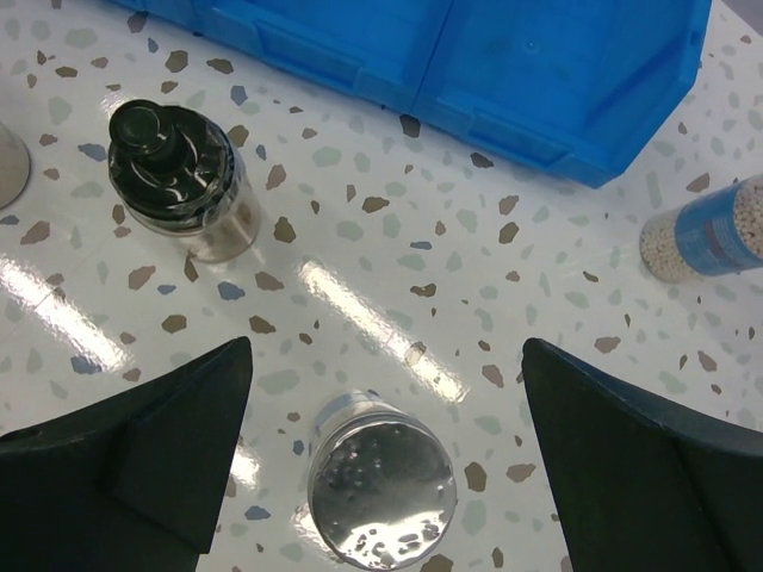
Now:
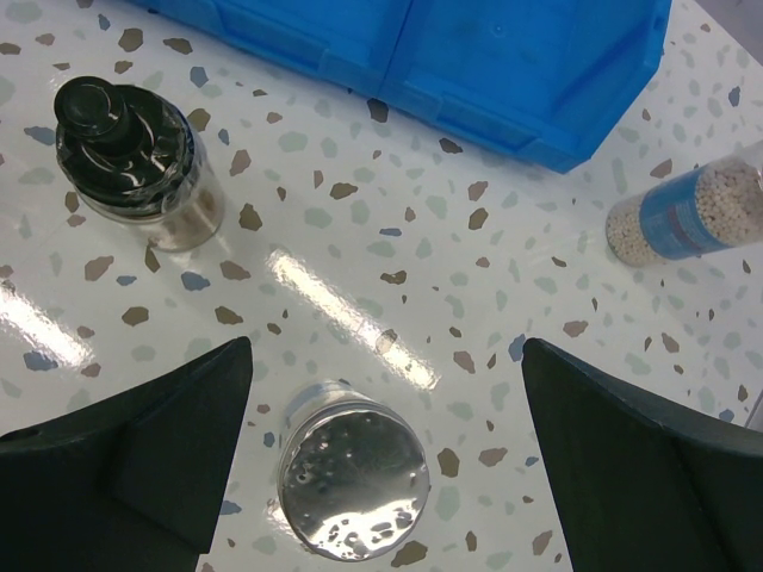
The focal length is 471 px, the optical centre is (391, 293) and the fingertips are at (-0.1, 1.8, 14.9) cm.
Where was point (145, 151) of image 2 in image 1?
[188, 168]
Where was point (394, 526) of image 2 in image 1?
[420, 537]
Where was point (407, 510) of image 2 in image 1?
[434, 523]
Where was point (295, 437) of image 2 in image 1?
[325, 446]
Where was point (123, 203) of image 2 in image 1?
[167, 217]
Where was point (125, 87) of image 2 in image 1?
[172, 108]
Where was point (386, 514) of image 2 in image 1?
[413, 525]
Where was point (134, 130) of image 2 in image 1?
[179, 148]
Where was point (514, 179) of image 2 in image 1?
[545, 193]
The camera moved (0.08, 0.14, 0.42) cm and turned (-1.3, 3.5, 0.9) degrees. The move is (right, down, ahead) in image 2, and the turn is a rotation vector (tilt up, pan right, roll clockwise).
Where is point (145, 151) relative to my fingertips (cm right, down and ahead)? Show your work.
Match in image 1: (188, 168)
Lens distortion: small
Without the rotation = (188, 168) rotated by (1.3, -3.5, -0.9) degrees = (149, 156)
Parallax in y = 156 - 151 = 5 px, too small to triangulate
Estimated depth ≈ 20.4 cm
Right of the camera ≈ -10.8 cm
Down from the camera ≈ -6.2 cm
From the fingertips = (right, down, depth) - fingertips = (-10.8, -6.2, 20.4) - (-0.1, 1.8, 14.9) = (-10.7, -8.0, 5.5) cm
If I closed now, would that point be between the fingertips? no
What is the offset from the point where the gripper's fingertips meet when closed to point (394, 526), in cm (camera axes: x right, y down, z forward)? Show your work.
Match in image 1: (420, 537)
Lens distortion: small
Without the rotation = (420, 537) rotated by (1.3, -3.5, -0.9) degrees = (395, 523)
Parallax in y = 523 - 526 = -3 px, too small to triangulate
Estimated depth ≈ 17.6 cm
Right of the camera = (x - centre x) · depth / focal length = (394 - 391) · 17.6 / 471 = 0.1 cm
Down from the camera = (y - centre y) · depth / focal length = (526 - 293) · 17.6 / 471 = 8.7 cm
From the fingertips = (right, down, depth) - fingertips = (0.1, 8.7, 17.6) - (-0.1, 1.8, 14.9) = (0.2, 6.9, 2.7) cm
If I closed now, would that point be between the fingertips? no
